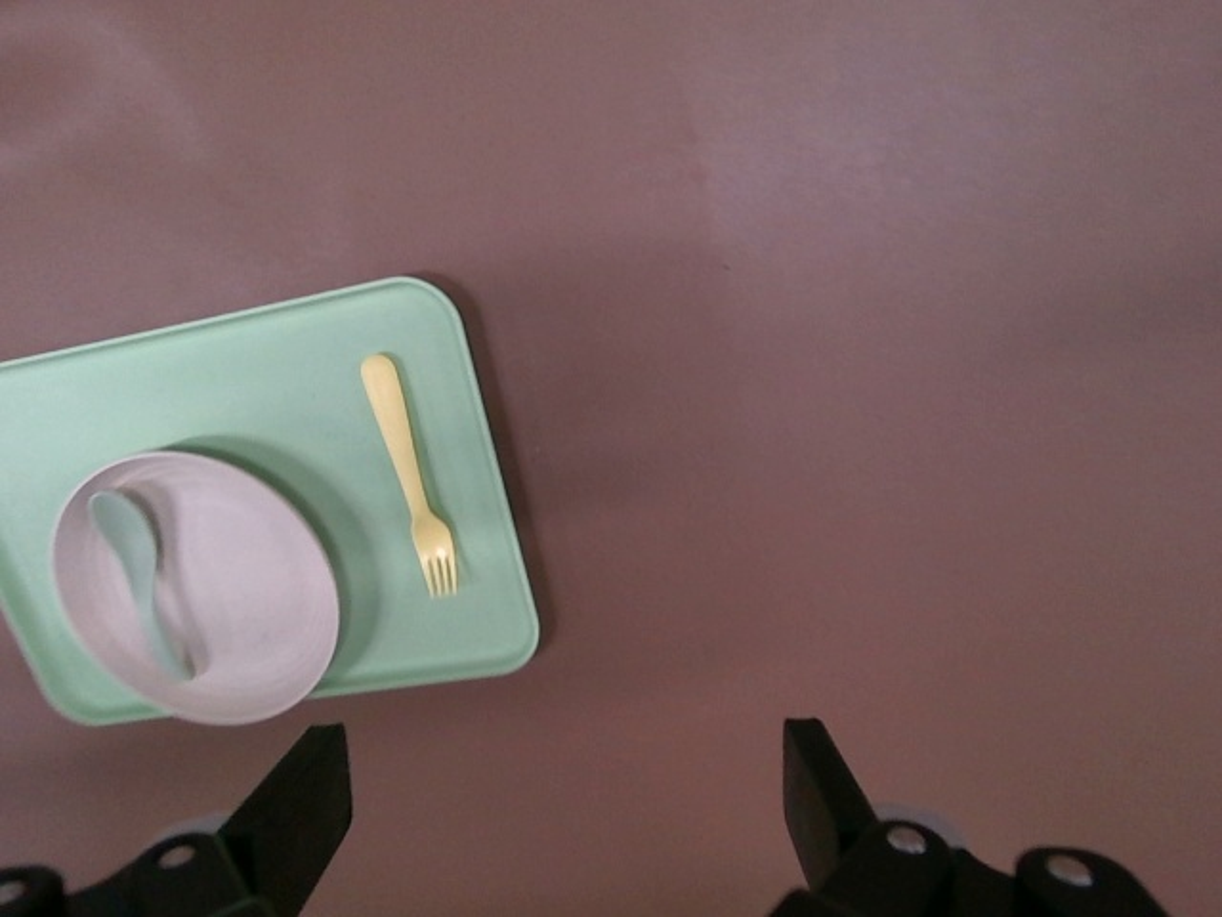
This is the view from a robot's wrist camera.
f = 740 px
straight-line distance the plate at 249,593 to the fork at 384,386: 184 millimeters.
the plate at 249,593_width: 199 millimeters.
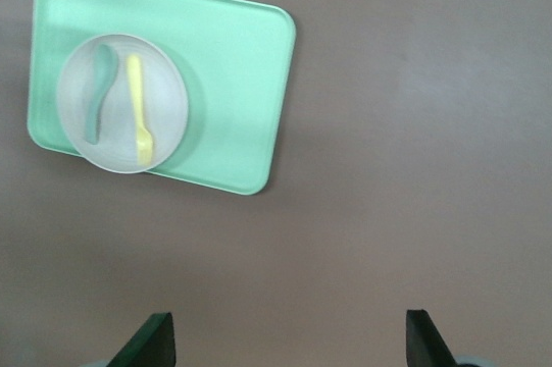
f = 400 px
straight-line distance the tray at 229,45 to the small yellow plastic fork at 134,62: 141 millimeters.
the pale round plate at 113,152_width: 190 millimeters.
